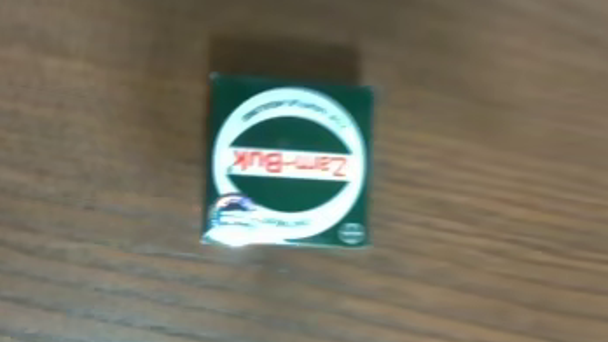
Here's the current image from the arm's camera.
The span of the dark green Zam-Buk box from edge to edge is 6 cm.
